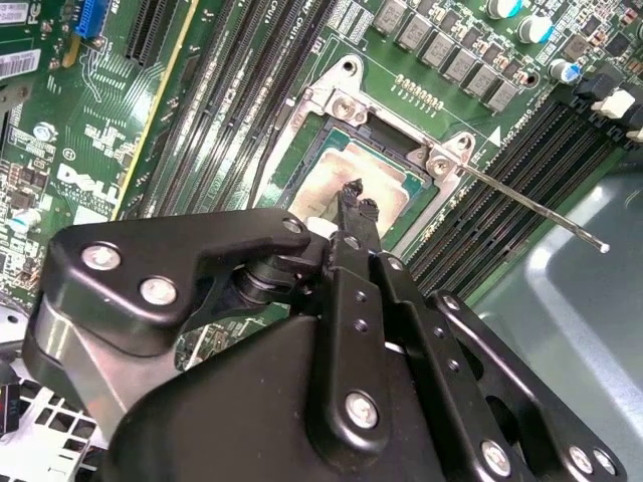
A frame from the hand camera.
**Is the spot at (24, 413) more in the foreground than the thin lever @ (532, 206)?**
No

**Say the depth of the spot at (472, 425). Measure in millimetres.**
72 mm

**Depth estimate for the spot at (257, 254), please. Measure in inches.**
4.0 in

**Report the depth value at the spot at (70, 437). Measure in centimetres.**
23.3 cm

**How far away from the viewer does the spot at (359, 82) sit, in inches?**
5.9 in

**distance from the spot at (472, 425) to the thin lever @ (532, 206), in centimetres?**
7.7 cm

